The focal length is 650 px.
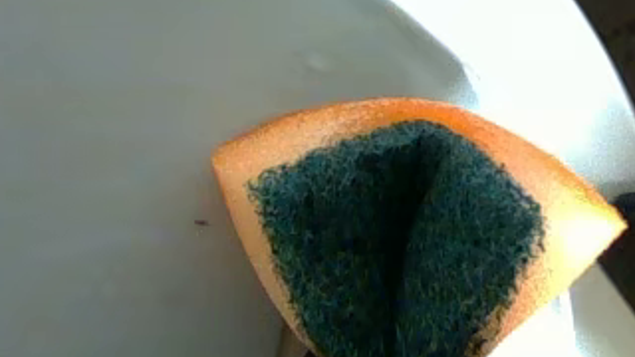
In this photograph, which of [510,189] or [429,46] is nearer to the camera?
[510,189]

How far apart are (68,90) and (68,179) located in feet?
0.035

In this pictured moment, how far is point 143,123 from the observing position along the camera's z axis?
8.5 centimetres

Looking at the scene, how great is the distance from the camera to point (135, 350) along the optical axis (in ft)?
0.288

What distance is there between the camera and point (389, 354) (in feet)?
0.238

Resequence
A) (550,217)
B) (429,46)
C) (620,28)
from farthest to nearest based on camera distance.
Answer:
(620,28)
(429,46)
(550,217)

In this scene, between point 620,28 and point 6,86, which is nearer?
point 6,86

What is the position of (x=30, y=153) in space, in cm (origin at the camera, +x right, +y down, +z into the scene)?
(-3.3, -0.3, 8.0)

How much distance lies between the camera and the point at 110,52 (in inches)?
3.24

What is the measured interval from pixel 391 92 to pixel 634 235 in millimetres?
48

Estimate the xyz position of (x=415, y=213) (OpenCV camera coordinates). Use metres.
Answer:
(0.012, 0.004, 0.076)

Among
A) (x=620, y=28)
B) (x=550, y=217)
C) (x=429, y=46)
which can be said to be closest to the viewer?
(x=550, y=217)

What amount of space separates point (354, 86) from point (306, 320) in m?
0.039

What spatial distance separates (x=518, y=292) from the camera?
7.0 cm

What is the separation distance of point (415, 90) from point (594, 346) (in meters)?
0.063

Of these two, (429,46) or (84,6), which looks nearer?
(84,6)

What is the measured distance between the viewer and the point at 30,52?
0.257 feet

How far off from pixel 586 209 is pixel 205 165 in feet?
0.162

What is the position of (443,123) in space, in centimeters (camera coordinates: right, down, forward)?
(1.6, -0.7, 7.8)

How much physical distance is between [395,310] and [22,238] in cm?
4.4

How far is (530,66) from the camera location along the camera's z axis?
0.334ft

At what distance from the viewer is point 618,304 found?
12.0 cm

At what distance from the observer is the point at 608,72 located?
0.101 metres
